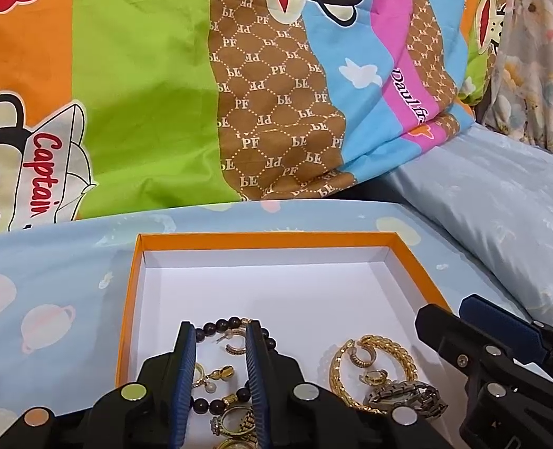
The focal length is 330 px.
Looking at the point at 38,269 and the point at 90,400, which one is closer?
the point at 90,400

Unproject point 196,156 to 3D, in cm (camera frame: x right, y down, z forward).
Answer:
(-7.5, -6.6, 30.1)

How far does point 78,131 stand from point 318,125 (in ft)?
0.79

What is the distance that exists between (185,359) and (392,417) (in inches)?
2.52

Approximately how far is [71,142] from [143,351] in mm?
204

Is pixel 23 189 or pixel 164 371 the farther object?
pixel 23 189

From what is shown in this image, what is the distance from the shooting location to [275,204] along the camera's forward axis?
31.7cm

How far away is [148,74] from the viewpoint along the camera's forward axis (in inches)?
10.57

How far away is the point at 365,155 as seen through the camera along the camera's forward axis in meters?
0.38

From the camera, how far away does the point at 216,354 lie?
0.18 m

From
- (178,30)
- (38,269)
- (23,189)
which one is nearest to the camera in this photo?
(38,269)

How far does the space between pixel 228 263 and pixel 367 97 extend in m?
0.29

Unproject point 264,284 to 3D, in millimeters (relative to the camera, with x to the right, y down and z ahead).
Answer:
(-8, 43, 230)

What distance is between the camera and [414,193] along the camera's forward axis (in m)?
0.37

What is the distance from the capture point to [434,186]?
35.7 cm

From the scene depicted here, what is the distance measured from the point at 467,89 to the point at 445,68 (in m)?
0.26

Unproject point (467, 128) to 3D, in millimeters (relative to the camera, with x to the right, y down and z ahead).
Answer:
(449, -223, 636)

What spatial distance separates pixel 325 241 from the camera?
0.25m

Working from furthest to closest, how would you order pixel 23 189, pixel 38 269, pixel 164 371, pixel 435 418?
pixel 23 189
pixel 38 269
pixel 435 418
pixel 164 371

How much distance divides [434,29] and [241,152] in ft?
1.74

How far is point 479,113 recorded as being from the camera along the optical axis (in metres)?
0.84

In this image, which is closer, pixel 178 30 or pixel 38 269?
pixel 38 269

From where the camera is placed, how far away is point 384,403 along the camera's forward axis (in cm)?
15.6
